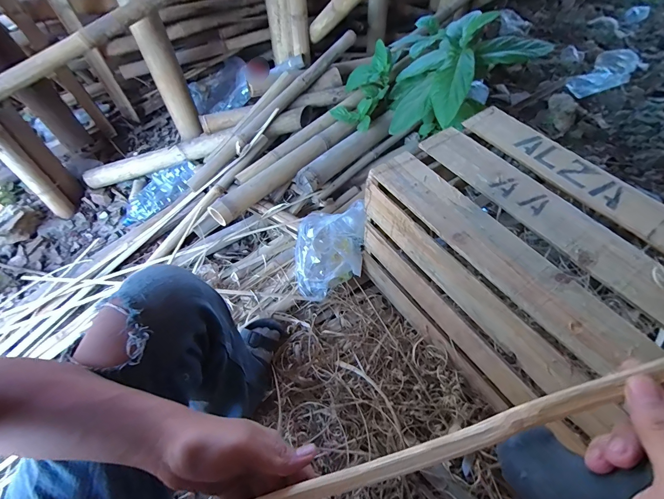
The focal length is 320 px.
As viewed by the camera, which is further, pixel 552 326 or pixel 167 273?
pixel 552 326

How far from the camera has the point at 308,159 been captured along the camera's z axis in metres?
1.001

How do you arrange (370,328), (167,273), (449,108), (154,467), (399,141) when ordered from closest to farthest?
(154,467) → (167,273) → (370,328) → (449,108) → (399,141)

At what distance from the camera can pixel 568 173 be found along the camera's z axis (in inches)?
22.34

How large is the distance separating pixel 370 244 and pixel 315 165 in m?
0.339

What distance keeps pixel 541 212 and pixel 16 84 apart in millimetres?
1231

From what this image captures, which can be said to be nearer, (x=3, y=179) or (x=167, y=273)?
(x=167, y=273)

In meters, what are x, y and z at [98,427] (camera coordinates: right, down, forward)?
(-0.191, 0.146, 0.258)

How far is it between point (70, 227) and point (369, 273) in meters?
1.041

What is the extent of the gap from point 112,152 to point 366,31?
4.052ft

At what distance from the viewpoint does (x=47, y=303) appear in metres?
0.869

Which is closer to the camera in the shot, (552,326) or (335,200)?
(552,326)

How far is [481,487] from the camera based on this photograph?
1.773 ft

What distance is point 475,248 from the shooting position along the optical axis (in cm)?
49.6

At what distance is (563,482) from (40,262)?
1.357 metres

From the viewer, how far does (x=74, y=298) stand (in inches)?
34.55

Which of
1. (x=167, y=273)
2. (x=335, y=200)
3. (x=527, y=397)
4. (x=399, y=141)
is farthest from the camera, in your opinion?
(x=399, y=141)

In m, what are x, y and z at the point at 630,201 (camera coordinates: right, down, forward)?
(0.499, -0.080, 0.527)

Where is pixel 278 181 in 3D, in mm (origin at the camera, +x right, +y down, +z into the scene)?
(-164, -206, 960)

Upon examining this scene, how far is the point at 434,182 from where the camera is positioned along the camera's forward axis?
57.5cm

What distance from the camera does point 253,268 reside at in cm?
90.3

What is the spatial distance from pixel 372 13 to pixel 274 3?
50.5cm

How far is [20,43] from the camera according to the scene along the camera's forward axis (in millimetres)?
1141
